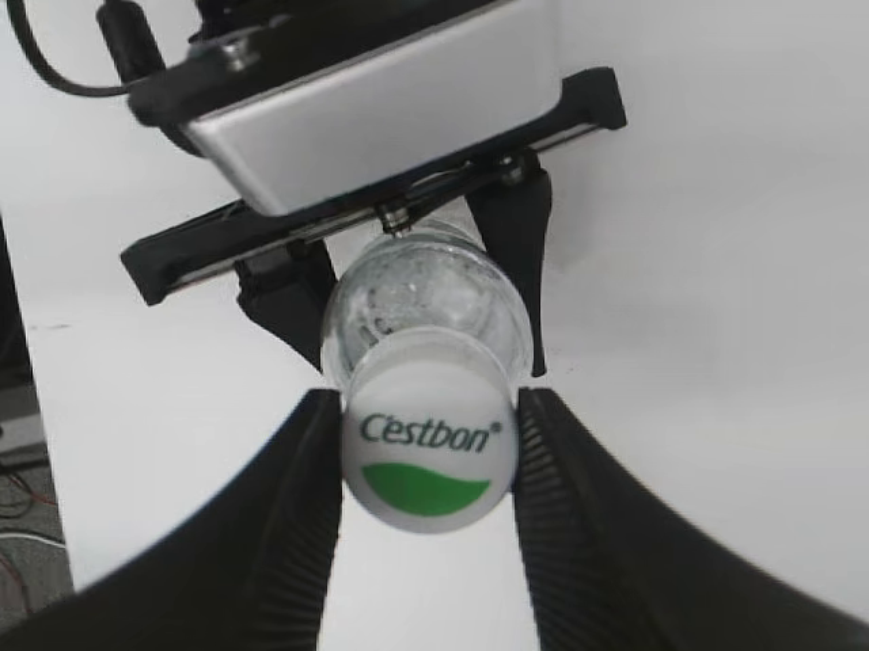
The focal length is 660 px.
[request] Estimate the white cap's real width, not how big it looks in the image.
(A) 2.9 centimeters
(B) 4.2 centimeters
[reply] (A)
